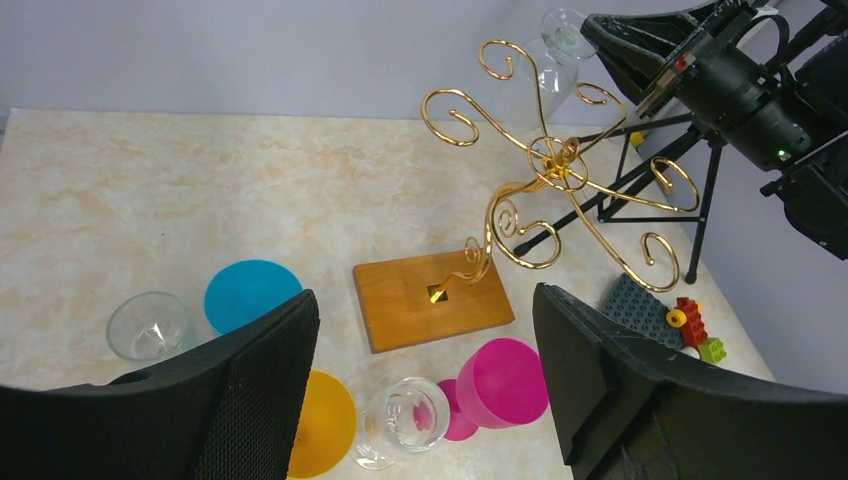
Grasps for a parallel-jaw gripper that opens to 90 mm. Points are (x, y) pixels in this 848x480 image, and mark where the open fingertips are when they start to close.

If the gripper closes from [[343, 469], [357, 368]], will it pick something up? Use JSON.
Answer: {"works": false, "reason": "misses"}

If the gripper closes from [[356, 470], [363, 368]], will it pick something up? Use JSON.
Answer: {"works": false, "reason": "slips"}

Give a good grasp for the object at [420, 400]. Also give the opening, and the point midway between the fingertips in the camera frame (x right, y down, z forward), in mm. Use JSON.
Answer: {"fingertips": [[380, 379], [429, 463]], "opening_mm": 83, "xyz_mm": [-24, 160, 382]}

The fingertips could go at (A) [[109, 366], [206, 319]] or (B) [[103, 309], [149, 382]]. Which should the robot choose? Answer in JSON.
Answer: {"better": "B", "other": "blocked"}

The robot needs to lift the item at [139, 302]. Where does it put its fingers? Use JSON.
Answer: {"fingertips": [[109, 364], [186, 299]]}

